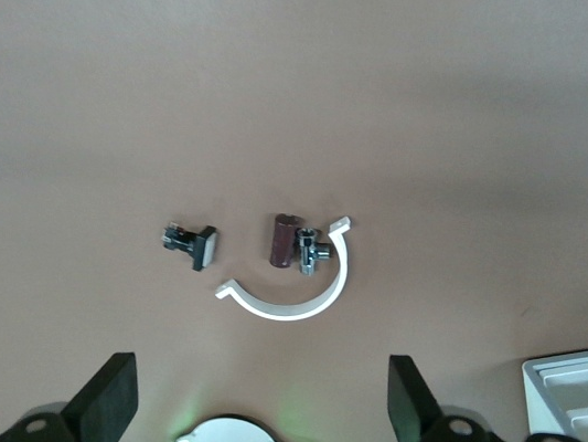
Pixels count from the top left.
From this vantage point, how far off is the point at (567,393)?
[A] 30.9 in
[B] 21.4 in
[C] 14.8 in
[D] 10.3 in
B
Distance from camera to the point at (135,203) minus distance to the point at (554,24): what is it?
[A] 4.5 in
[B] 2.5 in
A
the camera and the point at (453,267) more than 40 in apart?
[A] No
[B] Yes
A
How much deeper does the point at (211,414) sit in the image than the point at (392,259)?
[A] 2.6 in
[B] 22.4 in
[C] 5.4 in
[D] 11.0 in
C
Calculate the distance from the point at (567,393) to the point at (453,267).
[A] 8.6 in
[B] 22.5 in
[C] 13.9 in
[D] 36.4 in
A
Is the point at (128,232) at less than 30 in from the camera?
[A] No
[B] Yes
B
